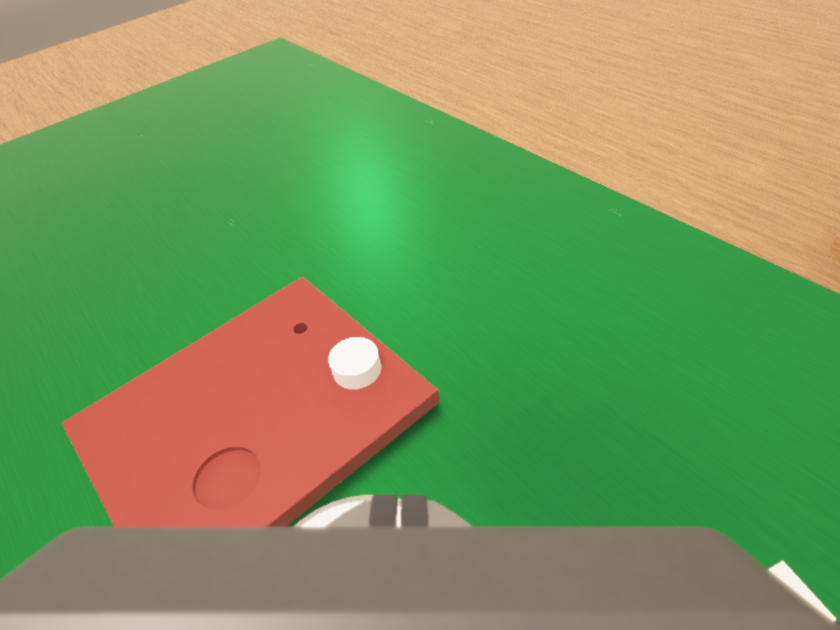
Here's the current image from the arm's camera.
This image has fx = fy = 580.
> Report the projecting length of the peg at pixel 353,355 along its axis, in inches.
0.5
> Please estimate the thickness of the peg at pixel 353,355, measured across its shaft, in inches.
1.2
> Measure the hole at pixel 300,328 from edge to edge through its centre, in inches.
0.4
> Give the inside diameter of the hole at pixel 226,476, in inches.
1.5
